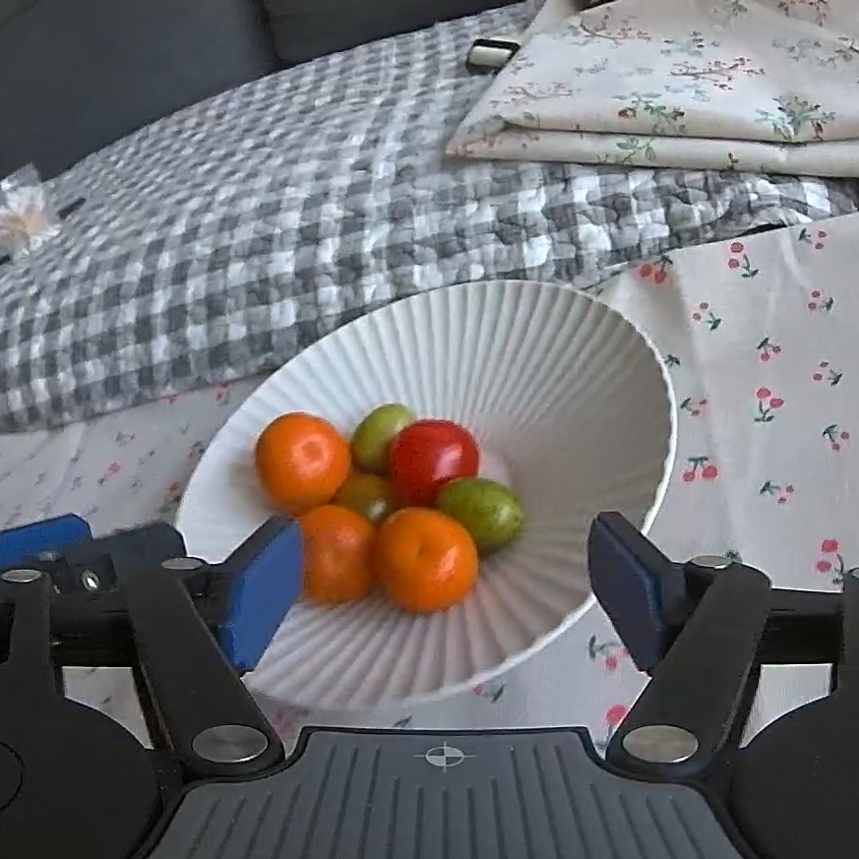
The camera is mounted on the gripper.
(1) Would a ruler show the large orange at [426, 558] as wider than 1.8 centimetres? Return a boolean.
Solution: True
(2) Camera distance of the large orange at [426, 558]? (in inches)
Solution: 9.6 inches.
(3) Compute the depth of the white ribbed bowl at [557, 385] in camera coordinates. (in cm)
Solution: 30.8 centimetres.
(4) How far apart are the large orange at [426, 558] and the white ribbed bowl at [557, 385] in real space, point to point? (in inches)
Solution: 4.0 inches.
